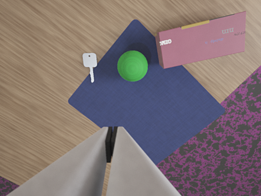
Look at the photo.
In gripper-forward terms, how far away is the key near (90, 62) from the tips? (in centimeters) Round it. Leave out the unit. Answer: 24
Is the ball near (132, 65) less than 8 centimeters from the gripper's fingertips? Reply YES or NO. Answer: NO.
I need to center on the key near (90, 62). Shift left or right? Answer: left
